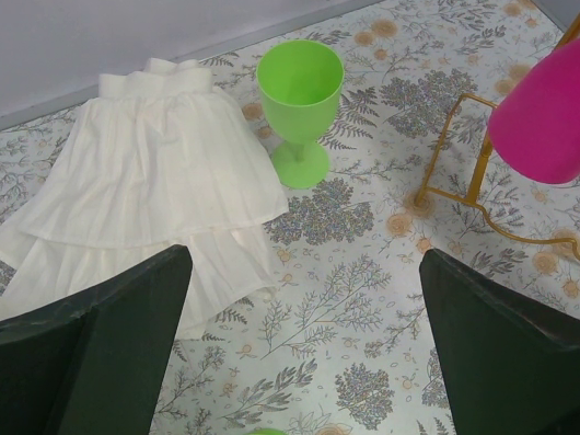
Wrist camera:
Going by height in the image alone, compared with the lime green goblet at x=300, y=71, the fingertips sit lower.
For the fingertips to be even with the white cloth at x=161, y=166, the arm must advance 25 cm.
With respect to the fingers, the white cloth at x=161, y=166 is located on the left.
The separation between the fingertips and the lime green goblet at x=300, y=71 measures 33 cm.
